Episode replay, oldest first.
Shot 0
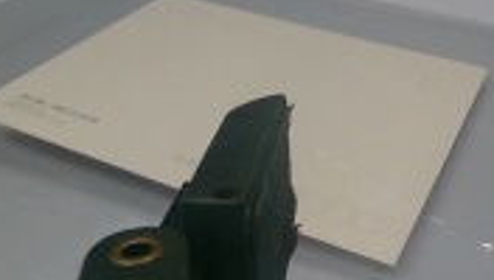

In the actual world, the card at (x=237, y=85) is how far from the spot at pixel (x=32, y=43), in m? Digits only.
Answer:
0.122
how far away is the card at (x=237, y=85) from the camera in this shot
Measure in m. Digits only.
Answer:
0.290
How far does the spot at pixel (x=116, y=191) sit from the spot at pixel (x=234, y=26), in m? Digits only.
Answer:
0.135
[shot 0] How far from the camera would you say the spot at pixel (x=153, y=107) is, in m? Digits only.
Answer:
0.280
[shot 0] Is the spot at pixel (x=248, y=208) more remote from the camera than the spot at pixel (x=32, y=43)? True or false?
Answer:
false
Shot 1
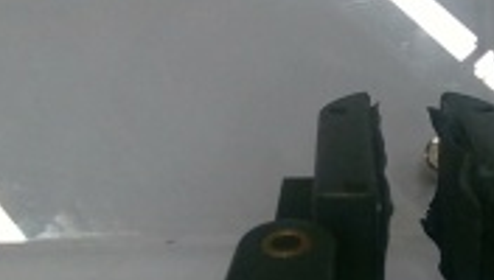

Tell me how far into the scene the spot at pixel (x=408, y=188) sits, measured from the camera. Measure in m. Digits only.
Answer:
0.126
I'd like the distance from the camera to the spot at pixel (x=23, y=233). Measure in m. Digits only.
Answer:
0.147
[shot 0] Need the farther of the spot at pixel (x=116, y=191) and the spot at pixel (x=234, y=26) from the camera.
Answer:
spot at pixel (x=234, y=26)
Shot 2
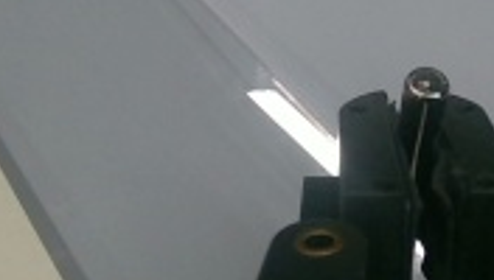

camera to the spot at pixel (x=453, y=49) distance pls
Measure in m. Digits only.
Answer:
0.182
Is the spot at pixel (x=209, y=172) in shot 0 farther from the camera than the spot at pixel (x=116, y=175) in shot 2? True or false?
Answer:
false
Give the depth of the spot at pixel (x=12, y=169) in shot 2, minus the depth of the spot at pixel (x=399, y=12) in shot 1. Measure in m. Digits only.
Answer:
0.026
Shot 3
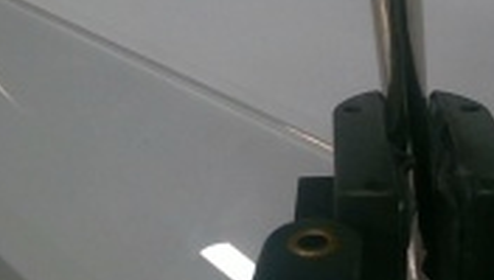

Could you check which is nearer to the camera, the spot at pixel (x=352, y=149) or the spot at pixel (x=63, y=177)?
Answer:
spot at pixel (x=352, y=149)
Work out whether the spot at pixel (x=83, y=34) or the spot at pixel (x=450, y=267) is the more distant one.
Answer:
spot at pixel (x=83, y=34)
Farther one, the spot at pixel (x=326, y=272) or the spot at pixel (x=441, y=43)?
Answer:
spot at pixel (x=441, y=43)
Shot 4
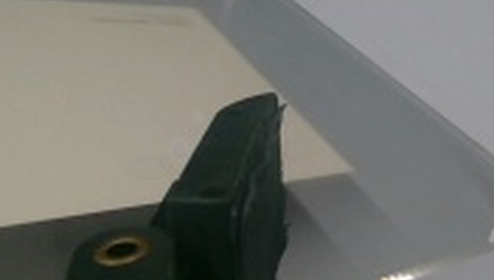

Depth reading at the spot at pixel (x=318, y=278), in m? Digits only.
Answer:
0.199
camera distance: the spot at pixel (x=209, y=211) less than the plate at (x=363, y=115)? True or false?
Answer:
true
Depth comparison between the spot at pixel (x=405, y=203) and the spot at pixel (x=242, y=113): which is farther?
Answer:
spot at pixel (x=405, y=203)
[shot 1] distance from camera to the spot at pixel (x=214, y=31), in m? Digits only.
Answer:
0.151
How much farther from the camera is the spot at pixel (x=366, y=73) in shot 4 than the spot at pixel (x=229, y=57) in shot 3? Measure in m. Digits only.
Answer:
0.103
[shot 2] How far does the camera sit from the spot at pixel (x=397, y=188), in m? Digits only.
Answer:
0.075
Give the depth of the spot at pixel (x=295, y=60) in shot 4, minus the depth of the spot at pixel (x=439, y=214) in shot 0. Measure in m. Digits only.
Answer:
0.075
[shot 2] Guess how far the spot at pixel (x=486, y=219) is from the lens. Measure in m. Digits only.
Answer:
0.071
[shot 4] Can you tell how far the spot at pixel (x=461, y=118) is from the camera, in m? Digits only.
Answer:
0.243
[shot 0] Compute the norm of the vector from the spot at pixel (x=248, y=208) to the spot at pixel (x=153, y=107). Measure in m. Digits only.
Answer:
0.212
